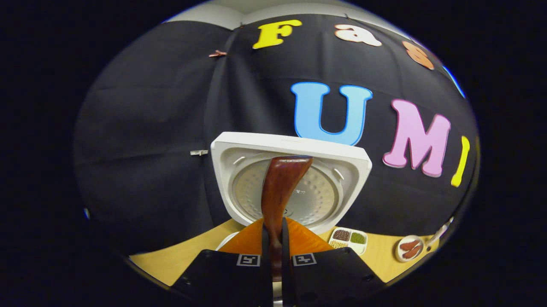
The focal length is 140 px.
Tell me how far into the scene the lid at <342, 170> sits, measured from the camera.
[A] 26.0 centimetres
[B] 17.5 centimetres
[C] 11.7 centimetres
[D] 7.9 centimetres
[B]
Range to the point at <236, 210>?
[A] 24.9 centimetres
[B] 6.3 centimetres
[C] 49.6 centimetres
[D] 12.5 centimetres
[A]
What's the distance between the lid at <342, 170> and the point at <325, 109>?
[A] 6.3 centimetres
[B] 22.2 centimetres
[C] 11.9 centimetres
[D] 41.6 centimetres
[D]
